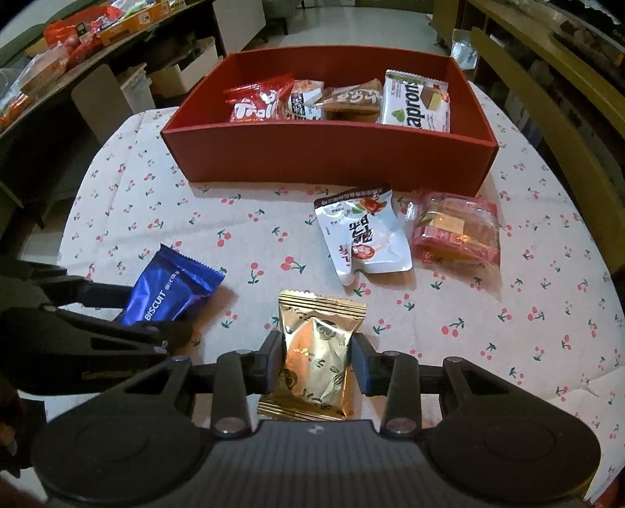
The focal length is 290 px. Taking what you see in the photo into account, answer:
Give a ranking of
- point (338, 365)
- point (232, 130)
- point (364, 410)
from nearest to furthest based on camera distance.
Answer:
point (338, 365), point (364, 410), point (232, 130)

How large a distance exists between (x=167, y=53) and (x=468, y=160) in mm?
935

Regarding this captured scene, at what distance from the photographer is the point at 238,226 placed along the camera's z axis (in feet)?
0.784

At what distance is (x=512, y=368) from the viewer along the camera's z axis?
163 mm

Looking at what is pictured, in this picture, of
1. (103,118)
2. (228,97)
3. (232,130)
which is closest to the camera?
(232,130)

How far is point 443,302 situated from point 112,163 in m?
0.418

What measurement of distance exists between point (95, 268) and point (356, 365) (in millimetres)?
272

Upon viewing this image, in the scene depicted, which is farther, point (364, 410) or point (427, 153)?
point (427, 153)

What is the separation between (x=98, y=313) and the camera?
212mm

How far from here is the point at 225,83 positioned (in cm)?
29.4

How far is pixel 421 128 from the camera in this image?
0.198 m

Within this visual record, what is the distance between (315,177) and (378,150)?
0.063 metres

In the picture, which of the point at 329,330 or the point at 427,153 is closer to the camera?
the point at 329,330

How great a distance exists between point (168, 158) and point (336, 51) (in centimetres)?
24.1

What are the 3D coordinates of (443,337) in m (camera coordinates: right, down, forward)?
(0.089, 0.046, 0.181)

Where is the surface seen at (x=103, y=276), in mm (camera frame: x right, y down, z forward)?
(-205, 7, 232)

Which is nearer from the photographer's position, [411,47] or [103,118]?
[103,118]

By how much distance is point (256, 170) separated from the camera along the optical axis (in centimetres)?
24.3

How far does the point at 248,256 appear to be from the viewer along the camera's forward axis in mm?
225

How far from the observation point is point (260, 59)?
0.296 metres

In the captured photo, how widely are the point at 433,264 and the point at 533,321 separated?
97 mm

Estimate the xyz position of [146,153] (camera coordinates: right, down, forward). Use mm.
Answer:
(-218, -152, 313)

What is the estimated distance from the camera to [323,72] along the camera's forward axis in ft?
0.989
